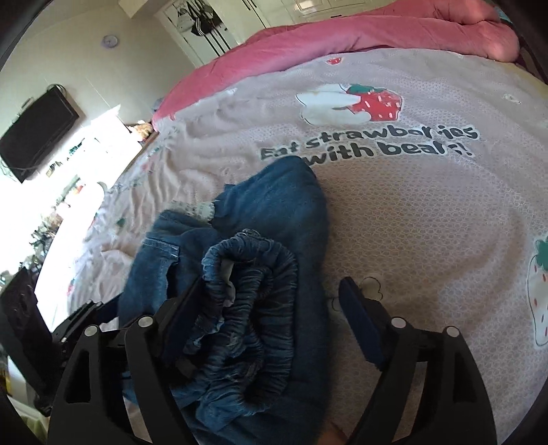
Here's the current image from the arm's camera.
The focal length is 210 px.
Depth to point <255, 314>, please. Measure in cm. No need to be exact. 10 cm
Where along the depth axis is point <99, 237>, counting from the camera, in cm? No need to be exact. 40 cm
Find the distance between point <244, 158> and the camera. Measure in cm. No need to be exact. 26 cm
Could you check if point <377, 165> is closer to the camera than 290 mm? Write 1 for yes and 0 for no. 1
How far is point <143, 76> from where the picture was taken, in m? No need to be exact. 1.68 m
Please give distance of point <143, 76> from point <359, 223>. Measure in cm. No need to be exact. 286 cm
